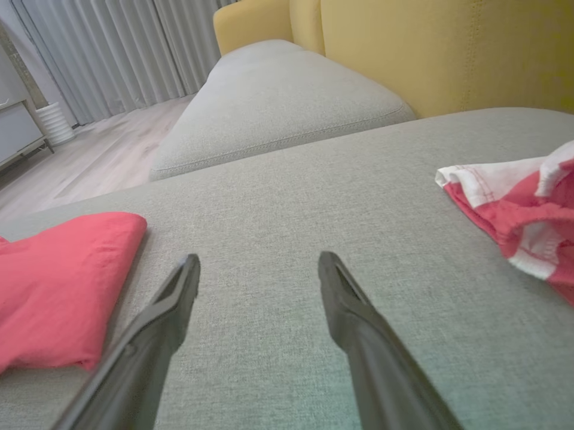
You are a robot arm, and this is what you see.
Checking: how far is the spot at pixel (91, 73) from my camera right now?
317 centimetres
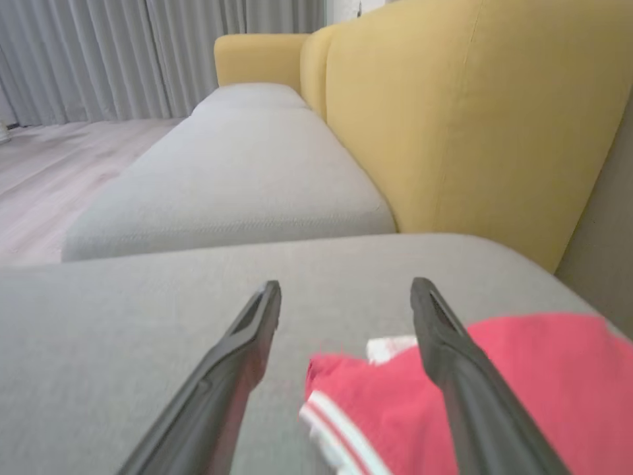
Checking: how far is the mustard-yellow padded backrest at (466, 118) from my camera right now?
45 centimetres
